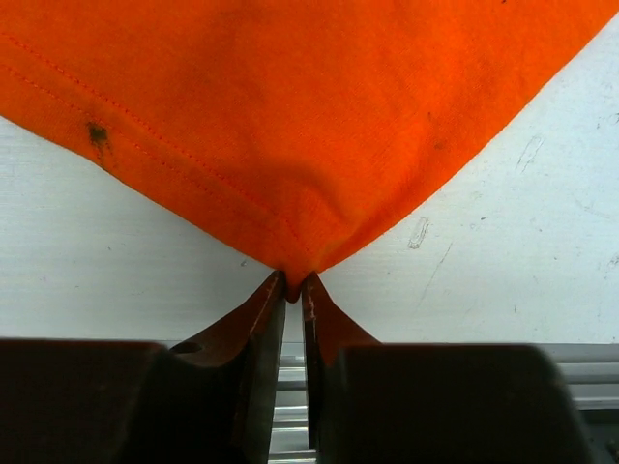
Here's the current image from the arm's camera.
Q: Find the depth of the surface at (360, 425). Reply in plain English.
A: From where the picture was taken, the surface at (360, 425) is about 3.7 centimetres away.
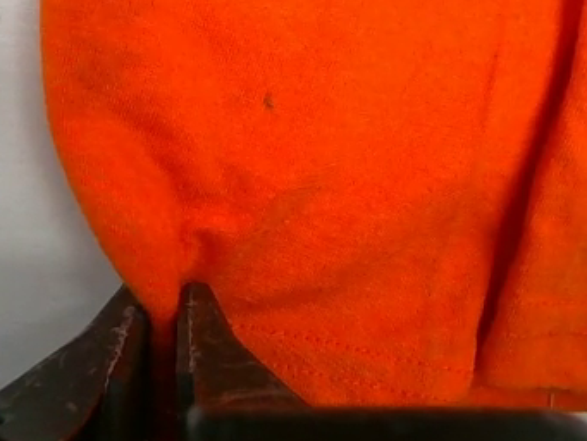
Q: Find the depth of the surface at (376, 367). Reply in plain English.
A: From where the picture was taken, the surface at (376, 367) is about 15.5 centimetres away.
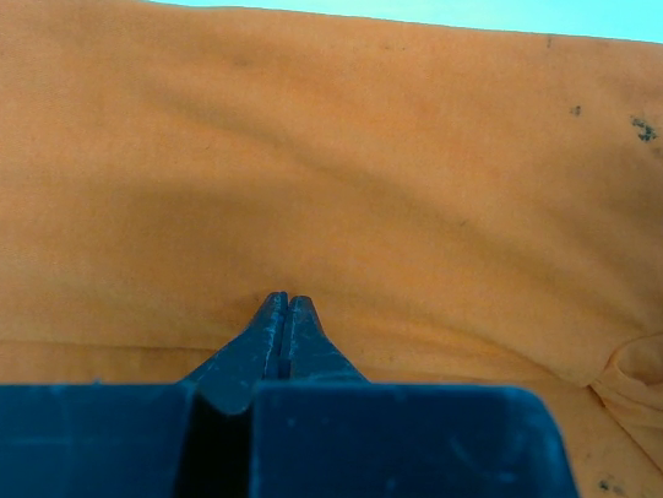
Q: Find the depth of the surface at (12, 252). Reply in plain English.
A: From where the picture was taken, the surface at (12, 252) is about 14.1 centimetres away.
